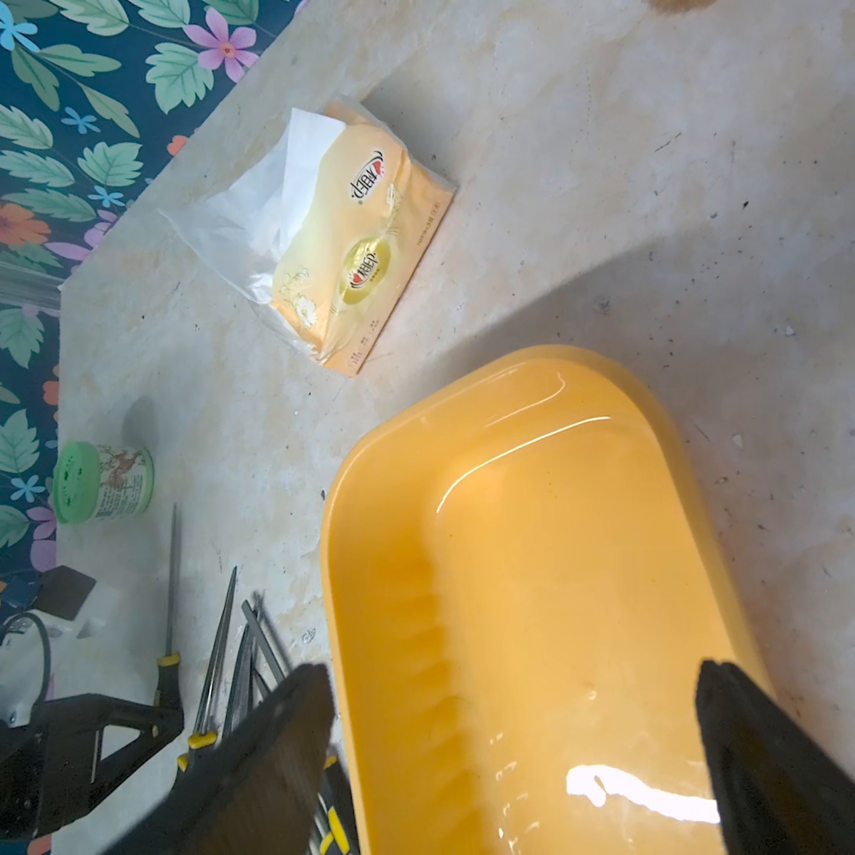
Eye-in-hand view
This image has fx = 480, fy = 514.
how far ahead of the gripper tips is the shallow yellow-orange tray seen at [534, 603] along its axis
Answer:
10.4 cm more.
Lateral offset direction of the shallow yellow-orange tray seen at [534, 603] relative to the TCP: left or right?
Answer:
From what I can see, right.
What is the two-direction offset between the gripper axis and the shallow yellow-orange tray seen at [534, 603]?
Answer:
Shift 1.6 cm to the right and 8.6 cm down.
